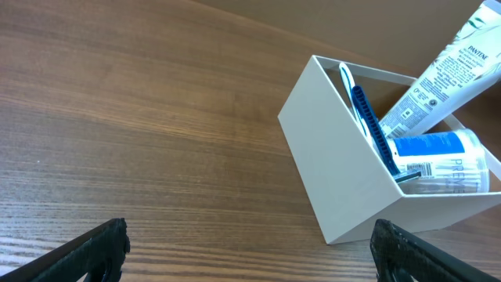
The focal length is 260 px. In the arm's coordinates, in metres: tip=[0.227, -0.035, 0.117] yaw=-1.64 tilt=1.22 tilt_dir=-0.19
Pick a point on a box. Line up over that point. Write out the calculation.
Box: pixel (337, 172)
Going straight down, the gripper lands: below the picture
Error right in the picture ~ 0.113 m
Error up in the picture ~ 0.105 m
Picture right, in the arm's axes = (cos(yaw), sin(yaw)) = (cos(-1.64), sin(-1.64)) = (-0.069, -0.998)
Picture up, in the arm's axes = (-sin(yaw), cos(yaw)) = (0.998, -0.069)
Move = error right * picture right + error up * picture up = 0.113 * (-0.069, -0.998) + 0.105 * (0.998, -0.069) = (0.097, -0.120) m
New position = tip + move = (0.227, -0.035) + (0.097, -0.120) = (0.324, -0.155) m
Distance to move = sqrt(0.097**2 + (-0.120)**2) = 0.154 m
Lined up before the move (within 0.02 m)? 0.154 >= 0.02, so no
